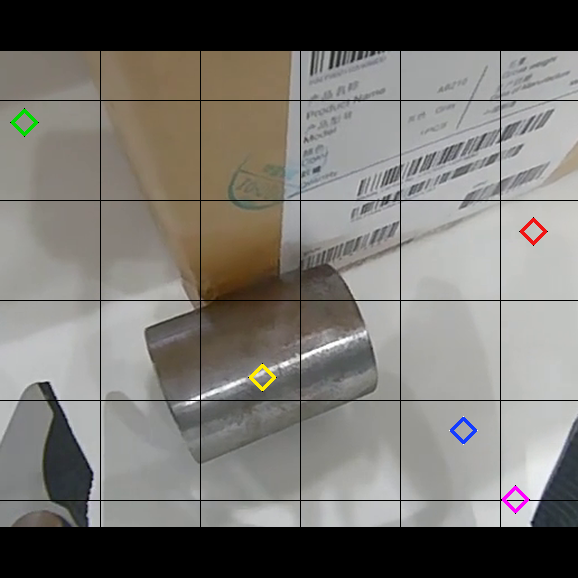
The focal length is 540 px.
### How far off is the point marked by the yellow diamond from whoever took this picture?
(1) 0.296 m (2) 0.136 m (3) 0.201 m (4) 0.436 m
2

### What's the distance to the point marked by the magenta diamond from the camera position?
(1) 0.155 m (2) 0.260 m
1

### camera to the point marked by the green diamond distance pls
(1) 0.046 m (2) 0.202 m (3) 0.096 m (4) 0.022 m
2

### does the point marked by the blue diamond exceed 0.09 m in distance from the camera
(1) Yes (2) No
1

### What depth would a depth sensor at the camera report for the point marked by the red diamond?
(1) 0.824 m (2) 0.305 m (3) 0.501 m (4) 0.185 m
4

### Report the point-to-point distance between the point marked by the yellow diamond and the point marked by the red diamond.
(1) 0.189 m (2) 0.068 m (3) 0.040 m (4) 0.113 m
4

